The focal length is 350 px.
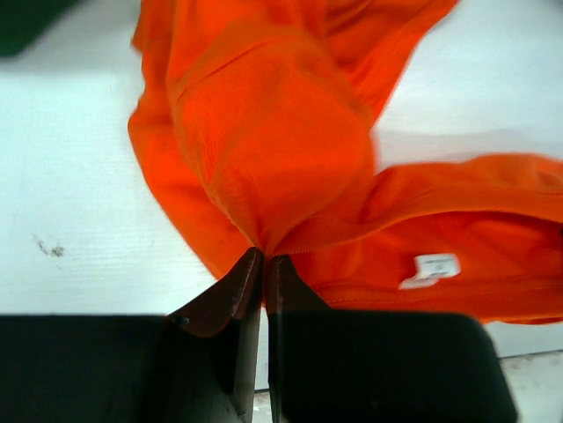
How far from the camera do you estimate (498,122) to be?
10.58 inches

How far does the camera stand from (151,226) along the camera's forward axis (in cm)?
24.4

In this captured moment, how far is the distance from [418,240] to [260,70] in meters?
0.148

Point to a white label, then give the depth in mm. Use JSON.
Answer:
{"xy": [427, 269], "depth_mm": 218}

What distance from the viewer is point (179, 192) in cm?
21.6

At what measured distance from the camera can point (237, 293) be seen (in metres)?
0.097

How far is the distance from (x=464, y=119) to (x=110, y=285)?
0.966 ft

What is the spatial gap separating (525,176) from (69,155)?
0.321m

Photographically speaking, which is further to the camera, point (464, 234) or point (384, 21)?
point (464, 234)

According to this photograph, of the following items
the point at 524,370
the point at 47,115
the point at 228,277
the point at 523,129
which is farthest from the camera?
the point at 523,129

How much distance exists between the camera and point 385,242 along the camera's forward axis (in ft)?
0.737

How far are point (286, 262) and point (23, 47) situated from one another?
207 millimetres

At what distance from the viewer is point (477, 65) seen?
0.253m

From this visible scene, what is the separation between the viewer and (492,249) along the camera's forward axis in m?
0.248

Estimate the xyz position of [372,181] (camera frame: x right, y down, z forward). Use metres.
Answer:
(0.060, -0.023, 0.218)

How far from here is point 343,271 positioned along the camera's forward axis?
0.212m

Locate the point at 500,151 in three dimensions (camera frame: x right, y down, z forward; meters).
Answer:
(0.180, -0.053, 0.275)
